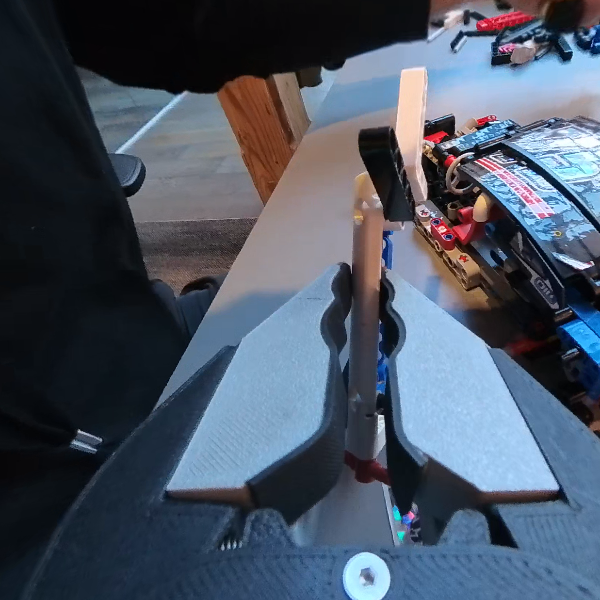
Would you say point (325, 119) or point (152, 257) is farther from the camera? point (152, 257)
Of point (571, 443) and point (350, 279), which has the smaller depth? point (571, 443)
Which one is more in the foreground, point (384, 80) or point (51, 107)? point (51, 107)
